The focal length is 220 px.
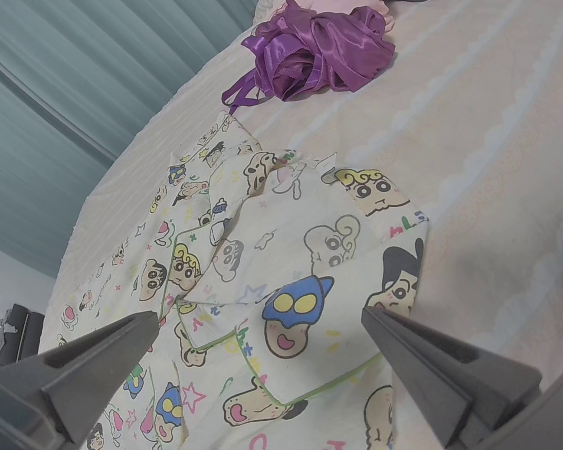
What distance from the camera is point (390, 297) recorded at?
110 millimetres

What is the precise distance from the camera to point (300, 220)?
0.545 ft

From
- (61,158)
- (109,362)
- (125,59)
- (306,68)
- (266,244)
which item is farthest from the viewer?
(61,158)

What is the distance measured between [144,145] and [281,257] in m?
0.859

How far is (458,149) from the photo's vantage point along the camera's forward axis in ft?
0.450

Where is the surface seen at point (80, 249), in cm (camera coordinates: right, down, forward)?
(-68.6, 10.0, 60.9)

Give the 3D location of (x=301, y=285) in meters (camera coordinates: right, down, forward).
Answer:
(0.012, 0.036, 0.135)

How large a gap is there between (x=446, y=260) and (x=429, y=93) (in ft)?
0.504

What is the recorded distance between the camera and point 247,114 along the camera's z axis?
338 mm

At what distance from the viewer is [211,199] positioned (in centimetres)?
23.6

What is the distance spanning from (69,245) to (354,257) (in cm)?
123.4

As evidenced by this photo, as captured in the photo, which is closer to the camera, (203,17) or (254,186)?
(254,186)

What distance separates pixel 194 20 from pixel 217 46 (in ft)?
0.724

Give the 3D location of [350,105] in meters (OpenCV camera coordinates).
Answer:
(0.076, -0.124, 0.220)

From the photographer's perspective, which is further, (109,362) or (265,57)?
(265,57)

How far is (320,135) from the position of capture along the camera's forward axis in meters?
0.222

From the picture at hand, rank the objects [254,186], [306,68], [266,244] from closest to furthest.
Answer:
[266,244]
[254,186]
[306,68]

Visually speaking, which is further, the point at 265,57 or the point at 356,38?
the point at 265,57

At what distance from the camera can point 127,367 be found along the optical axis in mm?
64

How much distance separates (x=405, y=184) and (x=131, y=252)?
1.276 feet

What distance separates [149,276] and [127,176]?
23.83 inches

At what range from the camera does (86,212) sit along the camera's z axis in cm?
89.2

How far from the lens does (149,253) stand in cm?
26.9
